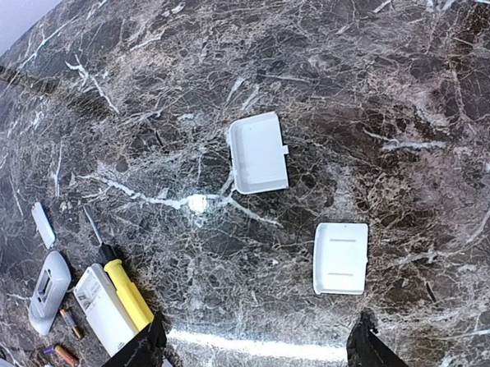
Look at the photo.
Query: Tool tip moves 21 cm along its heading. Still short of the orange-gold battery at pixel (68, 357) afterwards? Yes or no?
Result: no
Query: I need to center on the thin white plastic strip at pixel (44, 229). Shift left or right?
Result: left
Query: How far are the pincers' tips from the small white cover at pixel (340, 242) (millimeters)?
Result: 106 mm
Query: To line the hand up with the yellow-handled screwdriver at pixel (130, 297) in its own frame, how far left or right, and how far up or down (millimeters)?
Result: 111 mm to the left / 88 mm down
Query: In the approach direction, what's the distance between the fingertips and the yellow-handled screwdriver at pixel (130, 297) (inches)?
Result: 3.9 in
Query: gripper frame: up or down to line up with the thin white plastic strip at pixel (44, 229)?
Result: down
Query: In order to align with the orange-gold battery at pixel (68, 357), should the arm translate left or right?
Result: left
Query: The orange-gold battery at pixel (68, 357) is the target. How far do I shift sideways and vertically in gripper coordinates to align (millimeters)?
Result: 240 mm to the left / 213 mm down
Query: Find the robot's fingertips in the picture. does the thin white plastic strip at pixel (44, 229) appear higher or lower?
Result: higher
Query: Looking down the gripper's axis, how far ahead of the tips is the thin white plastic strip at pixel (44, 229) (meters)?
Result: 0.177 m
